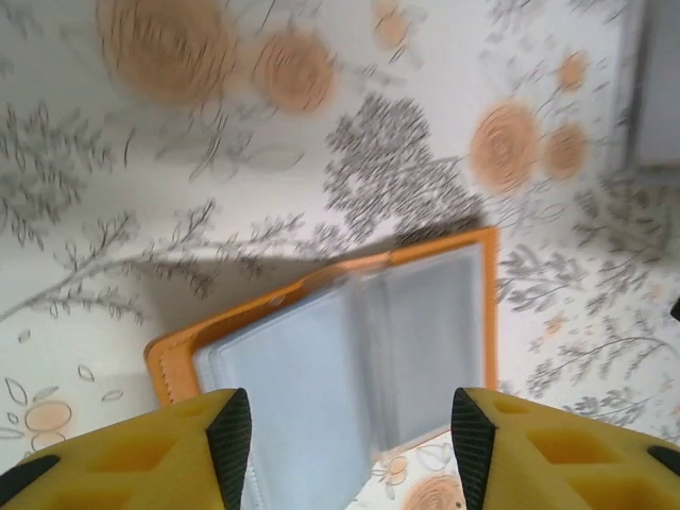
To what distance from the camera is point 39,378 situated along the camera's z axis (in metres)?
0.134

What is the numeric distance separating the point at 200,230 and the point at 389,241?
78 mm

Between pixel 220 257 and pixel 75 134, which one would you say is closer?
pixel 75 134

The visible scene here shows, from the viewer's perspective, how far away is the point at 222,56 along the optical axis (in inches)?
5.34

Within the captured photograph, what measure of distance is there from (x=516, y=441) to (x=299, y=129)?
123mm

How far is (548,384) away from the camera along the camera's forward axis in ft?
0.819

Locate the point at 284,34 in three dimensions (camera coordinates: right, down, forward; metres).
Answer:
(-0.021, -0.076, 0.142)

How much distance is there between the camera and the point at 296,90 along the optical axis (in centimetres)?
14.8

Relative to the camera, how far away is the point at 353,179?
16.5 centimetres

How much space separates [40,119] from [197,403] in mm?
98

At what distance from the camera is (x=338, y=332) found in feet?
0.562

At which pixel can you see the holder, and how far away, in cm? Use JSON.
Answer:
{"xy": [351, 329], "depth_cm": 17.8}

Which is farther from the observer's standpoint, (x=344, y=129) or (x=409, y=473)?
(x=409, y=473)

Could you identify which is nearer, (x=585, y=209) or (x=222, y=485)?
(x=222, y=485)

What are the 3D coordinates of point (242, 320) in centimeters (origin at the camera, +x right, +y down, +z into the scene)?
(-3.7, 2.3, 15.0)

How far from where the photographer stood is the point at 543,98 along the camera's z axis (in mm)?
197

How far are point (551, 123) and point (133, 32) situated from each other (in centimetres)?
18.5

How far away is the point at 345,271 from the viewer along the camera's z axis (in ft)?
0.566
